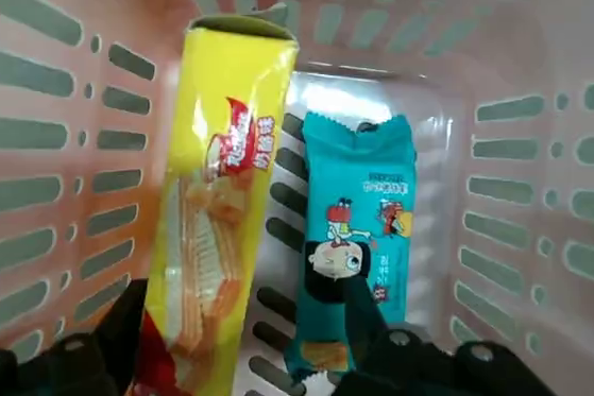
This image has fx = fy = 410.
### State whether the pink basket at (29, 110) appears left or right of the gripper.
Left.

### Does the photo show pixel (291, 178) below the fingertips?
No.

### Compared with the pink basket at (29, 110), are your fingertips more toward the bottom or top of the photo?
Bottom.

